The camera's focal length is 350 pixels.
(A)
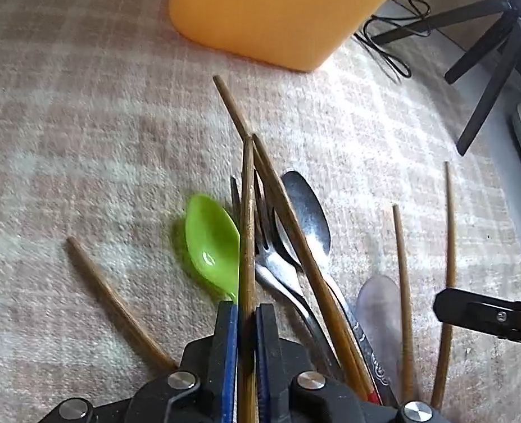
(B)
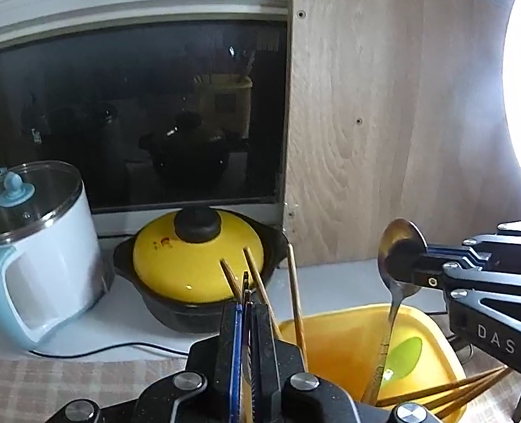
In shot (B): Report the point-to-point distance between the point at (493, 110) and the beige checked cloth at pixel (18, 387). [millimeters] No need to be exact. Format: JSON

{"value_mm": 732}

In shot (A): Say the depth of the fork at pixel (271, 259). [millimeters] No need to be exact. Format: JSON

{"value_mm": 160}

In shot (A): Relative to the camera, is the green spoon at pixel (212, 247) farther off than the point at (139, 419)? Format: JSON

{"value": true}

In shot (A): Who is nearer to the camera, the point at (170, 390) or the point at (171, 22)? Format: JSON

{"value": "point at (170, 390)"}

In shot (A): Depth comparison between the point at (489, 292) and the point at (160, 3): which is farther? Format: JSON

{"value": "point at (489, 292)"}

